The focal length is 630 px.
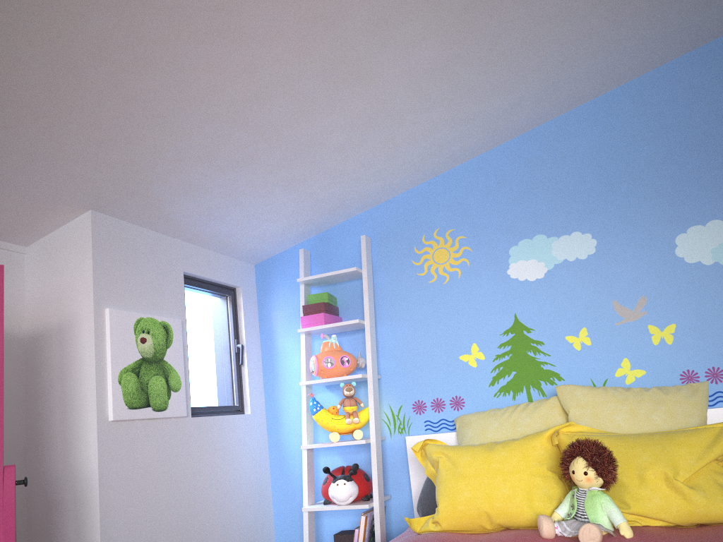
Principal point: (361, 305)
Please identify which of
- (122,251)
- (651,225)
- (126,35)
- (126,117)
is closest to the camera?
(126,35)

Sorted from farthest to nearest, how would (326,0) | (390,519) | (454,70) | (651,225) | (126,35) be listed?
(390,519), (651,225), (454,70), (326,0), (126,35)

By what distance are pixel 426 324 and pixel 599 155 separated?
1.15 m

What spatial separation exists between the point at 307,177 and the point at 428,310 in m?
0.91

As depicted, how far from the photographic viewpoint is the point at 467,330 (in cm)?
308

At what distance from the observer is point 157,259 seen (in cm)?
282

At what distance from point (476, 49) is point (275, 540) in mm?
2581

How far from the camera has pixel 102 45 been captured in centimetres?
173

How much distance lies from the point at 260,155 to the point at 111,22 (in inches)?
35.6

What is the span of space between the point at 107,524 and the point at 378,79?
192 centimetres

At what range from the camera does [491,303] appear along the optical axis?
3.05 metres

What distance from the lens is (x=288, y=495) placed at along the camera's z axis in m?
3.34

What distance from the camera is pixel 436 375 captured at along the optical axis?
3.11 m

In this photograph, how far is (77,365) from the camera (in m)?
2.42

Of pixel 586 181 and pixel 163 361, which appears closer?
pixel 163 361

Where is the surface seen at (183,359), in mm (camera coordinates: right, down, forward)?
(-817, 249, 2876)

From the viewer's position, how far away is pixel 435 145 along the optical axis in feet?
9.54

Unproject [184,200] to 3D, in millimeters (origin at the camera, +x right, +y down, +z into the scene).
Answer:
(-751, -447, 2655)

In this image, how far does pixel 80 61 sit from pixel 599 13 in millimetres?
1819

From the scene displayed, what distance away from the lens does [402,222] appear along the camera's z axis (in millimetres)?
3281

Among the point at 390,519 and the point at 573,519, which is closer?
the point at 573,519

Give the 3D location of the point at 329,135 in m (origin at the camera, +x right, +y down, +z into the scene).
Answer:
(-0.13, -0.69, 2.54)

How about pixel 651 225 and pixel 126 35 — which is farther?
pixel 651 225
